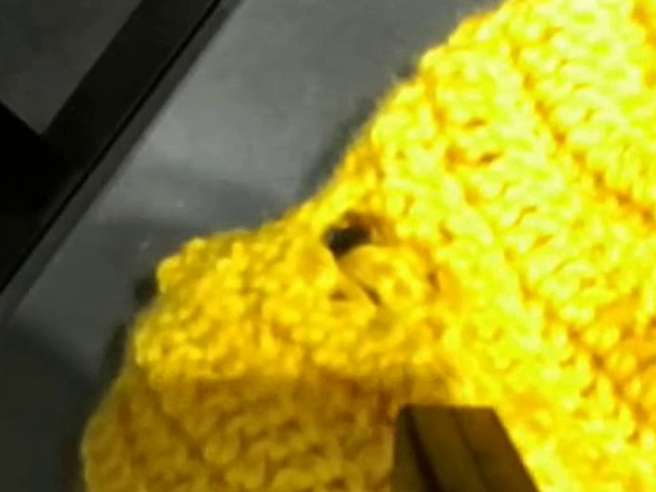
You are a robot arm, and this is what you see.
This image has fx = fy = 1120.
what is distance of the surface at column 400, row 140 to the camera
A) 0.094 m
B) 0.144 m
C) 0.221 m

C)

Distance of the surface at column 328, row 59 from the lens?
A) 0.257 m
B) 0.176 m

A)

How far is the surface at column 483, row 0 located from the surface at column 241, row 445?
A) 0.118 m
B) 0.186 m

A)

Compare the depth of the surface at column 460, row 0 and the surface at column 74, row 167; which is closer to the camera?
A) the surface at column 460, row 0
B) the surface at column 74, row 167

A)

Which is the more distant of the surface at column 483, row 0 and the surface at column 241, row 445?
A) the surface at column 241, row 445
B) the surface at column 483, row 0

B)

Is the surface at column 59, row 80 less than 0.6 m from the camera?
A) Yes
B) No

B)

